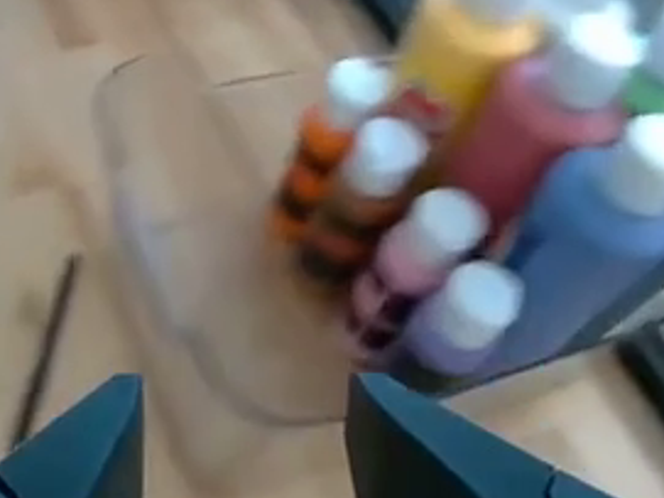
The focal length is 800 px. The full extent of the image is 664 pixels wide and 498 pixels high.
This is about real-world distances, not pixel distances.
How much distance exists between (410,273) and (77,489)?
0.270 meters

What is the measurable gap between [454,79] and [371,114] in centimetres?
3.6

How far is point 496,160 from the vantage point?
33.1cm

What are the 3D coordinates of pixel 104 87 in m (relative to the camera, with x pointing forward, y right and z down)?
(0.447, -0.131, -0.093)

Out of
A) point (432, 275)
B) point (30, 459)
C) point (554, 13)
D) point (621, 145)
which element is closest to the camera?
point (30, 459)

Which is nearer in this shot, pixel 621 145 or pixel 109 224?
pixel 621 145

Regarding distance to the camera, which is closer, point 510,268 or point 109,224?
point 510,268

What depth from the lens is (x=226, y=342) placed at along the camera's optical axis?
1.234 feet

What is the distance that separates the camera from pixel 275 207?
0.416 metres

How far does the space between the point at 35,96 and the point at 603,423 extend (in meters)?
0.342

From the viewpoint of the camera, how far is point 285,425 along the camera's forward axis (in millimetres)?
361

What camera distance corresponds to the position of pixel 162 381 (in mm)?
355

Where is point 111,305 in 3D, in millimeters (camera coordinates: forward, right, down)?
(368, -105, 27)

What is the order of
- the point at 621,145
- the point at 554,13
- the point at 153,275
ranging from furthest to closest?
the point at 153,275 → the point at 554,13 → the point at 621,145

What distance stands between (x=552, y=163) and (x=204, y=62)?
241mm

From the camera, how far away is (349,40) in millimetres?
532

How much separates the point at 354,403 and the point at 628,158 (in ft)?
0.662

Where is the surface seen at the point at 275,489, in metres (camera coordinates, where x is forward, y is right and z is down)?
(0.343, -0.025, 0.104)

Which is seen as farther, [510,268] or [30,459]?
[510,268]

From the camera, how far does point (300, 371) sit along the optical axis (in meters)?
0.380

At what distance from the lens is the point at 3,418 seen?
1.053ft

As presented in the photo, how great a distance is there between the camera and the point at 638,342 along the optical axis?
436 millimetres

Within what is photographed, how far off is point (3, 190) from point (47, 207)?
2.5cm
